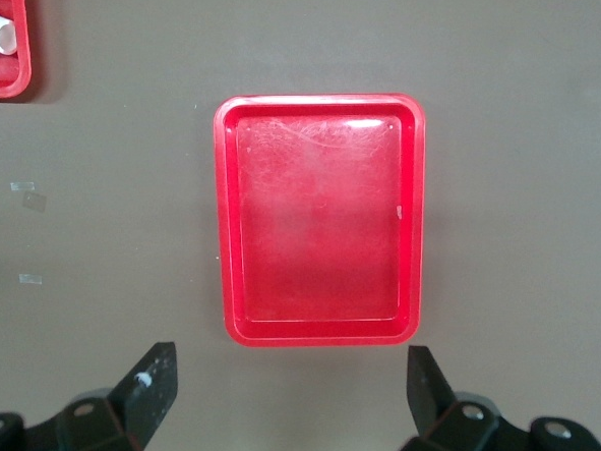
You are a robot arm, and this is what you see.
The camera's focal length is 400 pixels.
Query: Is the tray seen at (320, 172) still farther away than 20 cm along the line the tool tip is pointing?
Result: yep
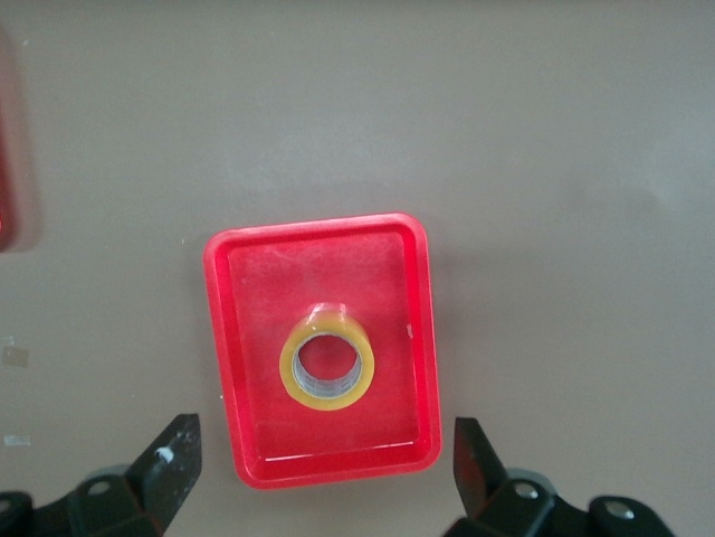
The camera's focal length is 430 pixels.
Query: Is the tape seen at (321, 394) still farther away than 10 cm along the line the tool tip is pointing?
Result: yep
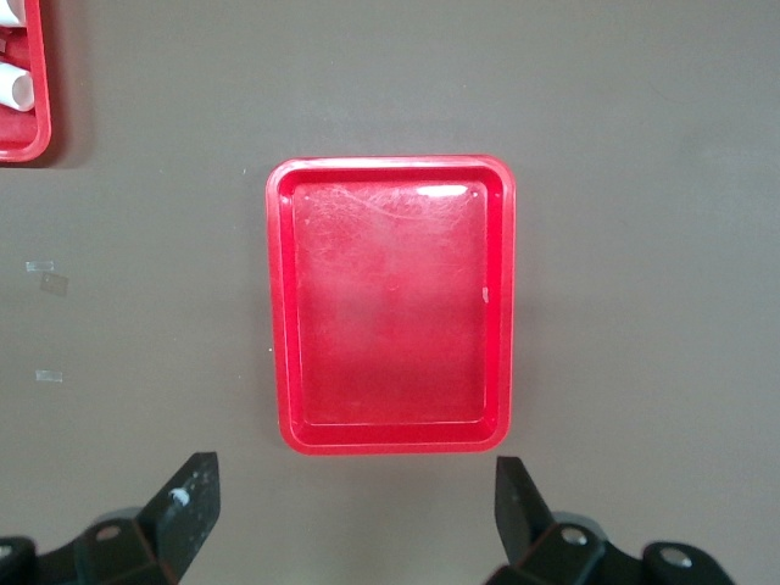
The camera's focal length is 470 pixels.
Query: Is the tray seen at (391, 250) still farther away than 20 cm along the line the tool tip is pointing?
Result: yep
